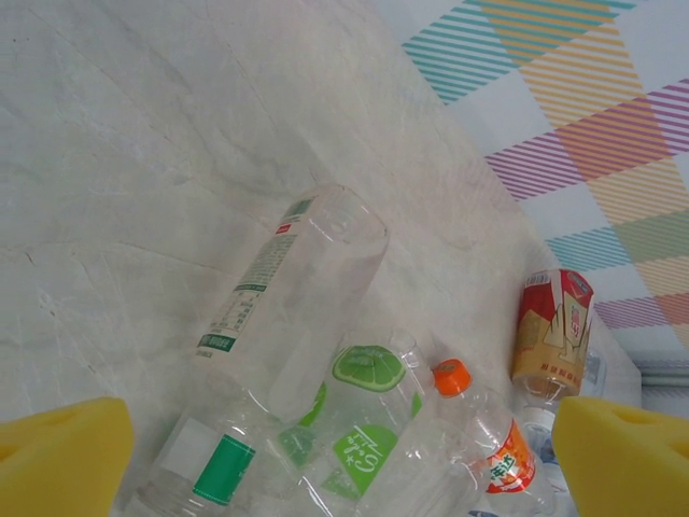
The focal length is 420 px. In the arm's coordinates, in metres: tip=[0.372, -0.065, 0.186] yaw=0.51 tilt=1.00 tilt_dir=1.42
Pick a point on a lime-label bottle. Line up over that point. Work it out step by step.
Lime-label bottle: pixel (361, 431)
Where the gripper would land: (110, 399)
Error right in the picture ≈ 0.115 m
Error up in the picture ≈ -0.020 m
Picture right, in the arm's axes = (cos(yaw), sin(yaw)) = (cos(0.51), sin(0.51)) = (0.873, 0.488)
Picture up, in the arm's axes = (-sin(yaw), cos(yaw)) = (-0.488, 0.873)
Move = error right * picture right + error up * picture up = 0.115 * (0.873, 0.488) + (-0.020) * (-0.488, 0.873) = (0.110, 0.039) m
New position = tip + move = (0.372, -0.065) + (0.110, 0.039) = (0.482, -0.026) m
Distance to move = sqrt(0.110^2 + 0.039^2) = 0.117 m
Lined up before the move (within 0.02 m)? 0.117 >= 0.02, so no
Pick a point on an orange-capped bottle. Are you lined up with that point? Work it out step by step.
Orange-capped bottle: pixel (490, 447)
Where the gripper would land: (110, 399)
Error right in the picture ≈ 0.278 m
Error up in the picture ≈ -0.046 m
Picture right, in the arm's axes = (cos(yaw), sin(yaw)) = (cos(0.51), sin(0.51)) = (0.873, 0.488)
Picture up, in the arm's axes = (-sin(yaw), cos(yaw)) = (-0.488, 0.873)
Move = error right * picture right + error up * picture up = 0.278 * (0.873, 0.488) + (-0.046) * (-0.488, 0.873) = (0.265, 0.096) m
New position = tip + move = (0.372, -0.065) + (0.265, 0.096) = (0.637, 0.031) m
Distance to move = sqrt(0.265^2 + 0.096^2) = 0.282 m
Lined up (within 0.02 m)? 0.282 >= 0.02, so no
